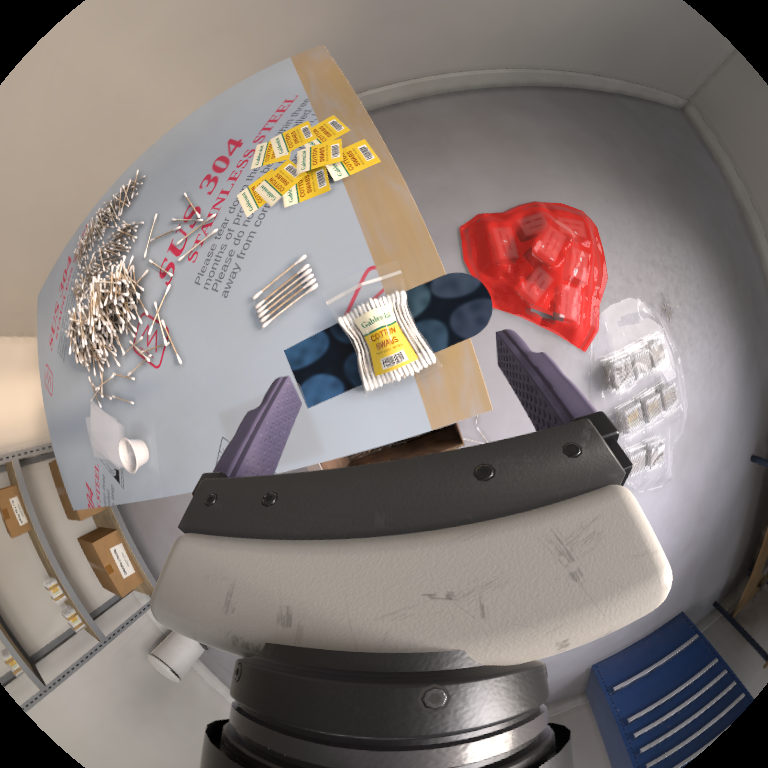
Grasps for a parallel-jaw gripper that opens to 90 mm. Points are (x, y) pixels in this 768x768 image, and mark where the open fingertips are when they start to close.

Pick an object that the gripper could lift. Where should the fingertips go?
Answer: [[132, 428], [147, 475]]

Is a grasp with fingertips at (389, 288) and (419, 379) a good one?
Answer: Yes

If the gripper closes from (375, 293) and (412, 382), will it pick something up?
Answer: Yes

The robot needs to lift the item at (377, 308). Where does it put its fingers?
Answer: [[360, 300], [412, 382]]

